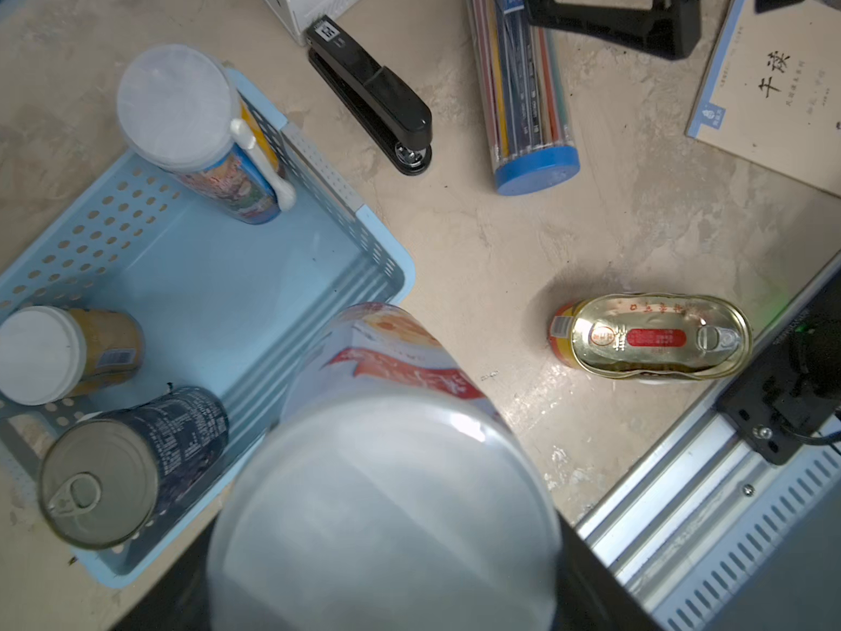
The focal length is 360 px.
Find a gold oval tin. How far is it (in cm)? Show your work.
Position in the image: (659, 341)
Opposite edges: (649, 376), (651, 293)
Apparent size = √((651 − 649)² + (376 − 293)²) = 83 px
True size ≈ 6.4 cm
Depth = focal length × true size ÷ apparent size = 360 × 6.4 ÷ 83 = 27.8 cm
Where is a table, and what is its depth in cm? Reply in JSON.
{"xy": [479, 275], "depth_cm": 33.5}
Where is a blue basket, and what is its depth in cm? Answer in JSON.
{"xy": [372, 223], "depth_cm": 25.4}
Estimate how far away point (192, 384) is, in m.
0.326
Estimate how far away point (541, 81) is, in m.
0.290
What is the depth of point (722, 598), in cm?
31.8
